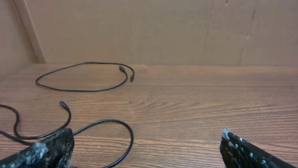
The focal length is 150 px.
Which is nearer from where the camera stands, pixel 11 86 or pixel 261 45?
pixel 11 86

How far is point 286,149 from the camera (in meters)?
0.27

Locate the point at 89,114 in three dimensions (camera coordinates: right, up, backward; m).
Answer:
(-0.147, -0.072, -0.368)

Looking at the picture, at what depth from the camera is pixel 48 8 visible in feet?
1.77

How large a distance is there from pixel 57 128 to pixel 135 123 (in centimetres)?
17.0

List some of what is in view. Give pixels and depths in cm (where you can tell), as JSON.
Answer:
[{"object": "closed-loop cable", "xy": [80, 89]}, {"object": "wavy cable run", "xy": [109, 121]}, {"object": "tan cardboard wall", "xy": [162, 32], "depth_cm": 55.7}]

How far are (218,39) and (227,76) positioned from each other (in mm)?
143

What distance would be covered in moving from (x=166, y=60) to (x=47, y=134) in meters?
0.46

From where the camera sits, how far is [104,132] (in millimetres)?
317

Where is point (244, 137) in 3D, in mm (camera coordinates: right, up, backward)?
(189, -106, -297)

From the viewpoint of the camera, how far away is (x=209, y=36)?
0.56m

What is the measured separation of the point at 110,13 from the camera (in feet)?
1.75

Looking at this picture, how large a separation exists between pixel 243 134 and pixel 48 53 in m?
0.74

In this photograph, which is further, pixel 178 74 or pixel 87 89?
pixel 178 74

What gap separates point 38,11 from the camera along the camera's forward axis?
54.7 cm

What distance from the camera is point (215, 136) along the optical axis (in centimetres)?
30.1

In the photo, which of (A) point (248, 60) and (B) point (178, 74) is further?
(A) point (248, 60)

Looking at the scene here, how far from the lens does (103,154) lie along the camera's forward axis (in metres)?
0.27
